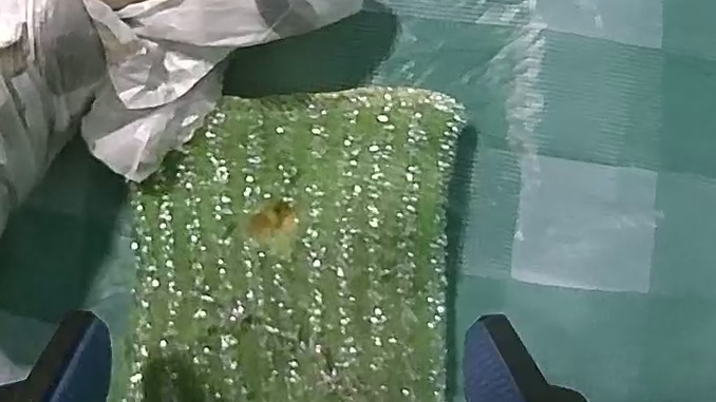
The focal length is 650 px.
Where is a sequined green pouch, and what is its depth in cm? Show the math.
Position in the image: (279, 391)
Edge pixels: (134, 314), (446, 312)
Size in pixels = √((446 - 134)² + (314 - 312)²) = 312 px
Actual size ≈ 7.0 cm
Depth = focal length · actual size / size in pixels = 650 · 7.0 / 312 = 14.6 cm
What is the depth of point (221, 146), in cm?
14.4
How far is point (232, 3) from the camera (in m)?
0.13
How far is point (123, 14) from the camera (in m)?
0.13
